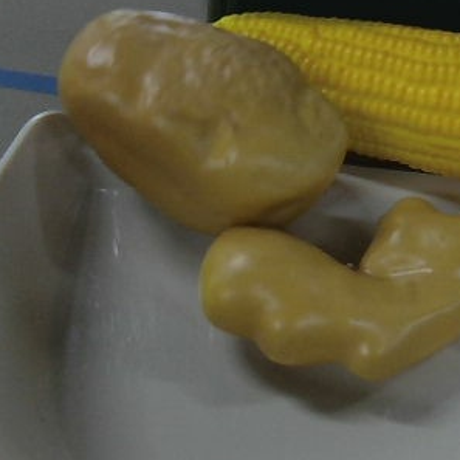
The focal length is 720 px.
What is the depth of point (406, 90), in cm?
22.6
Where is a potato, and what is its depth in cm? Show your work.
Location: (197, 118)
Endpoints: (90, 22), (306, 203)
Size in the image = sqrt((306 - 90)^2 + (203 - 22)^2) = 282 px
Physical size: about 8.3 cm
Depth = focal length * physical size / size in the image = 720 * 8.3 / 282 = 21.2 cm
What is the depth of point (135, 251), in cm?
24.8
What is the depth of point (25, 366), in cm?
21.3
